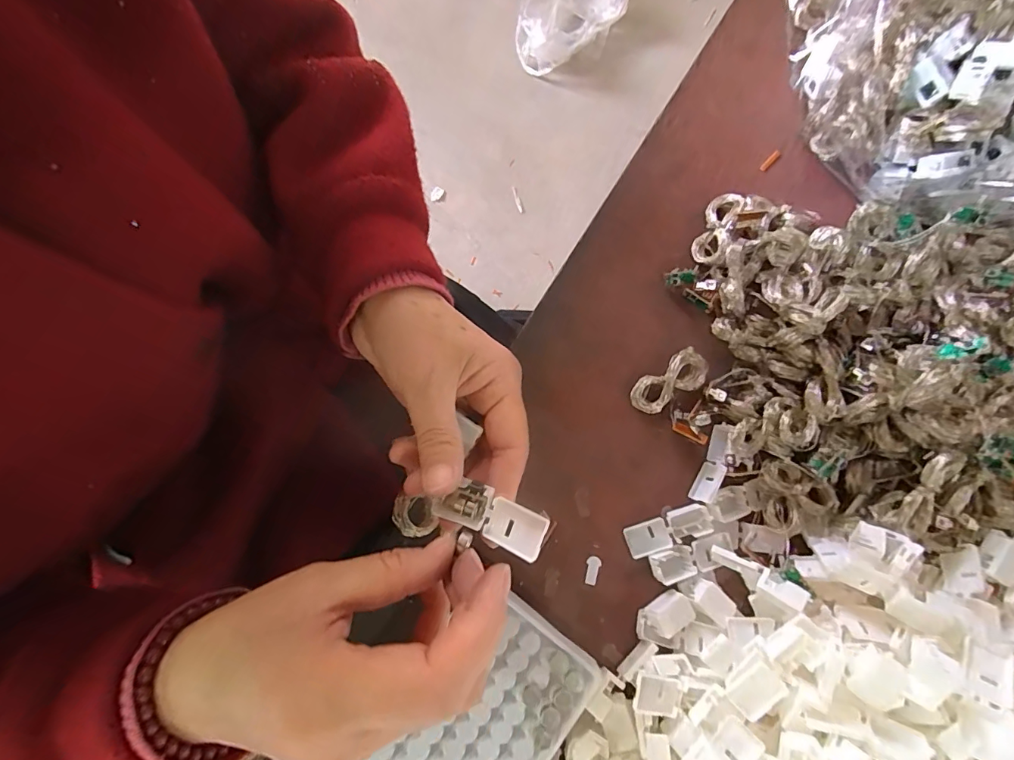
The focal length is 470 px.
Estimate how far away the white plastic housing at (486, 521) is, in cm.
21.2
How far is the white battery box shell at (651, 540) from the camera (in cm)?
30.6
